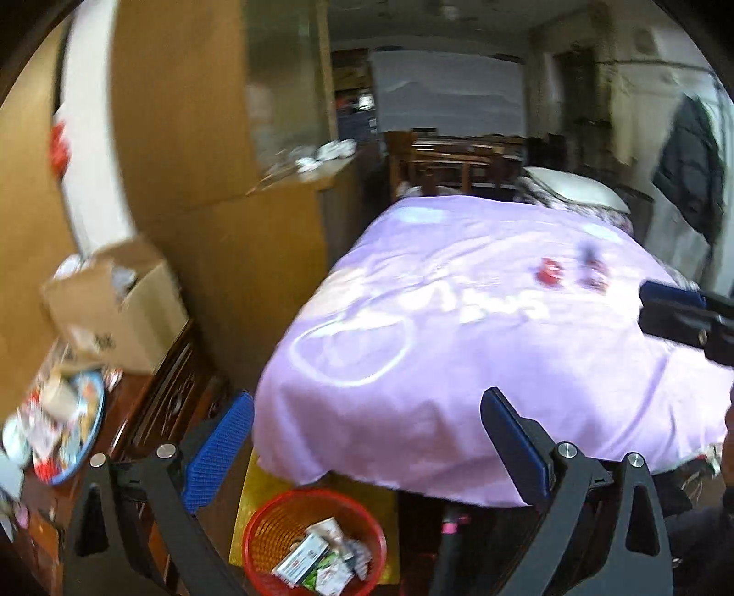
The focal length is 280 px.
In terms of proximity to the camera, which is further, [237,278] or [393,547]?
[237,278]

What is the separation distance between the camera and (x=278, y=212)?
0.533 meters

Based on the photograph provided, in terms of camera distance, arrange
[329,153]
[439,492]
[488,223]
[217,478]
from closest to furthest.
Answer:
[217,478], [439,492], [488,223], [329,153]

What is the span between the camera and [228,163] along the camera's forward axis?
46.6 cm

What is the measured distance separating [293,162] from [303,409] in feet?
2.311

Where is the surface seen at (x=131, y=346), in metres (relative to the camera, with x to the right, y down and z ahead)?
(-0.492, 0.072, 0.429)

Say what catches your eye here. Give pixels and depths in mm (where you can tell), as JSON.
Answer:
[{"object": "wooden wardrobe", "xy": [193, 138], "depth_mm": 424}, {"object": "blue plate", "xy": [90, 440]}, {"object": "red mesh trash basket", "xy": [280, 527]}, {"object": "crumpled red wrapper", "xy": [549, 272], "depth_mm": 420}, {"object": "pillow", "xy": [578, 188], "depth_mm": 1202}, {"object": "dark purple wrapper", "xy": [593, 268], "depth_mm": 394}]

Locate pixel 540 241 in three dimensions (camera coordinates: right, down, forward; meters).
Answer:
(0.424, -0.174, 0.590)

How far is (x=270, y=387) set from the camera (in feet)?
1.170

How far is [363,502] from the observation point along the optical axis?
0.497 metres

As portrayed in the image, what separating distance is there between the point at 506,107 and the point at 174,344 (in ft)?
12.783

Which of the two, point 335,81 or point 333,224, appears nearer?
point 333,224

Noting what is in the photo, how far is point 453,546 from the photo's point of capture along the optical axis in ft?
0.836

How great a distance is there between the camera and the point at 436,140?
1.796 metres

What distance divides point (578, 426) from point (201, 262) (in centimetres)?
78.1

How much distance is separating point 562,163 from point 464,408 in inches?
125.92

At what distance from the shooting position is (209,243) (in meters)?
0.568

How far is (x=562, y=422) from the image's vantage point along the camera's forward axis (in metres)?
0.240
